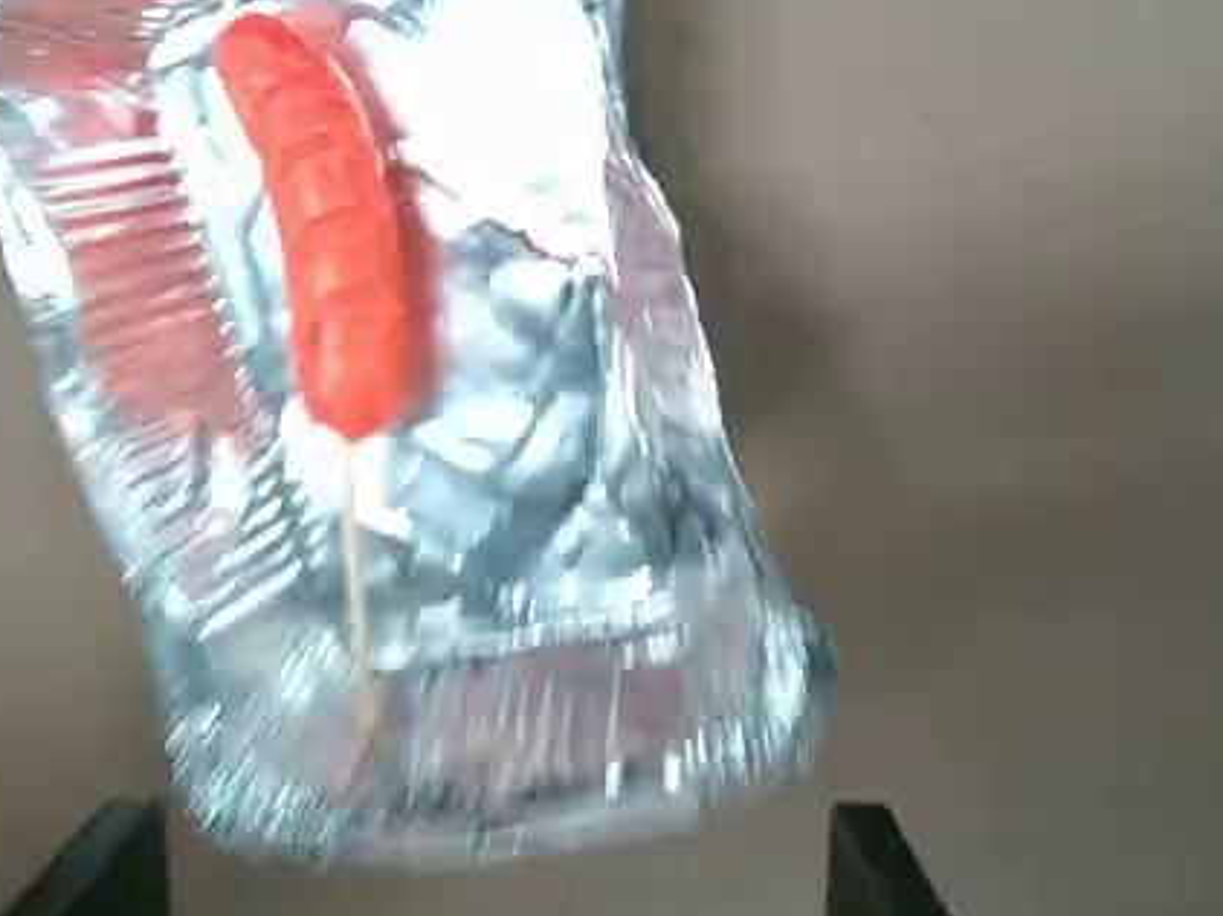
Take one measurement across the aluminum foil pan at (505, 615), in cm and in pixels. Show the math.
True size: about 14.3 cm
Edge pixels: (47, 397), (682, 252)
Size in pixels = sqrt((682 - 47)^2 + (397 - 252)^2) = 651 px
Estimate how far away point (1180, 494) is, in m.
0.264
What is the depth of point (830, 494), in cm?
27.7
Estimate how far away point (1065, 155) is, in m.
0.248
